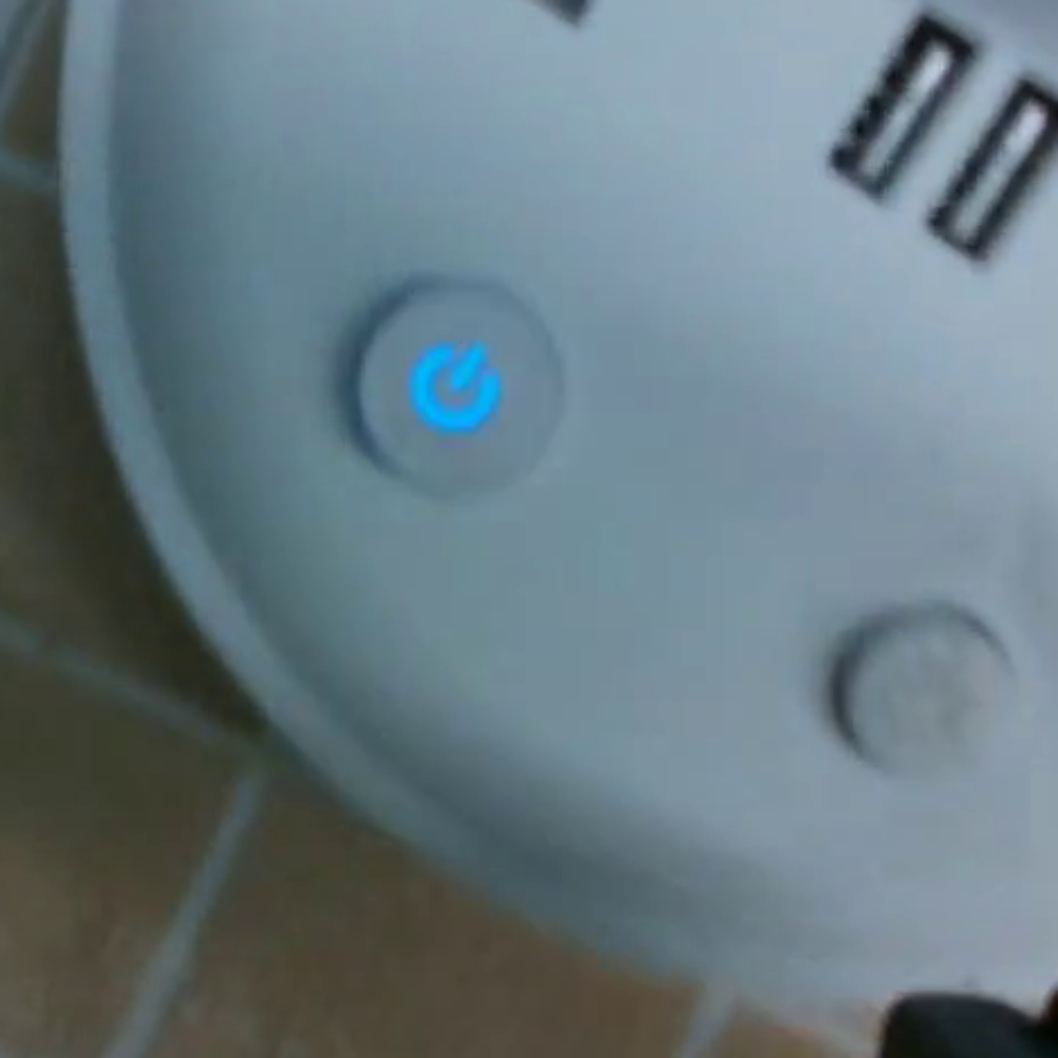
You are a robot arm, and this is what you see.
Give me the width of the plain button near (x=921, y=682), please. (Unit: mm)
13

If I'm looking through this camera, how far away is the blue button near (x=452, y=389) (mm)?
152

